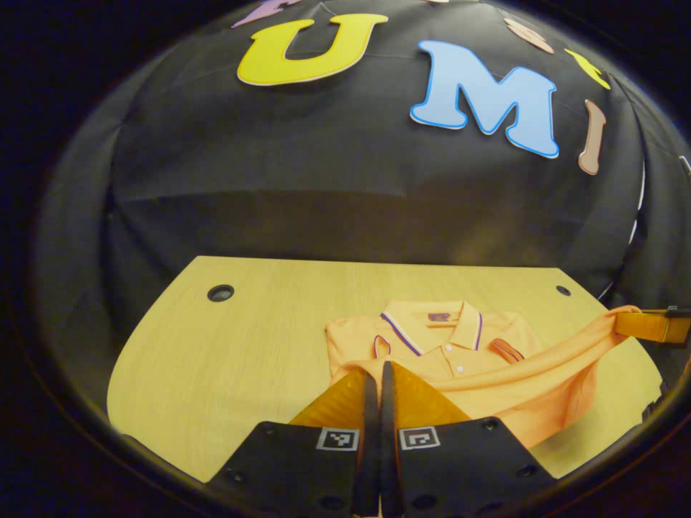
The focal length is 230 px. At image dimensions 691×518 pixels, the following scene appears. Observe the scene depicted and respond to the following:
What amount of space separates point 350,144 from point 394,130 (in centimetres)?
9.1

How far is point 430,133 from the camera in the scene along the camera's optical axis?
1.196 feet

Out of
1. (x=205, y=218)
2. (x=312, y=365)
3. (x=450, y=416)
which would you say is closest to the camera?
(x=450, y=416)

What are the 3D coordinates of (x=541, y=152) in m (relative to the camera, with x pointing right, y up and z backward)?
(0.437, 0.294, -0.328)

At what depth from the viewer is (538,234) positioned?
465 mm

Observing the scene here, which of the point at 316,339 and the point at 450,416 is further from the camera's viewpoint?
the point at 316,339

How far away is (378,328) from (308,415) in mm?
267

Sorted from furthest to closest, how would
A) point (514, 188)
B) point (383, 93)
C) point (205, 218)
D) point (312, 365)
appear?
point (205, 218)
point (514, 188)
point (383, 93)
point (312, 365)

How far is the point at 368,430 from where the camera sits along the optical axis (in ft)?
0.22

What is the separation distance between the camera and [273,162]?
16.20 inches

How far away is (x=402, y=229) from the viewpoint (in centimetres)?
47.1

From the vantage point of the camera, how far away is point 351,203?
44.4cm

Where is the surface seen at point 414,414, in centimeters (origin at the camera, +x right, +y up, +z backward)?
(2.7, -7.8, -7.5)

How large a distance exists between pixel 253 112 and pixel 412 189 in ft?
1.27

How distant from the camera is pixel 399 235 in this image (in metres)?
0.48

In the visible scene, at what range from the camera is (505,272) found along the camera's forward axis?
50.6cm

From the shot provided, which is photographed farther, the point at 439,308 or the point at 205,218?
the point at 205,218

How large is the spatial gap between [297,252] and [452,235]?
355 millimetres

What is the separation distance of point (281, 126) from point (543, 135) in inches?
23.04

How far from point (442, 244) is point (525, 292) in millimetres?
257

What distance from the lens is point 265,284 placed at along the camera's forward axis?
43.1cm

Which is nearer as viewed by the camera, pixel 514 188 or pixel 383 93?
pixel 383 93

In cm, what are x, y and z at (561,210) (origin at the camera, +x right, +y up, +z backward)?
(59.0, 16.6, -41.5)
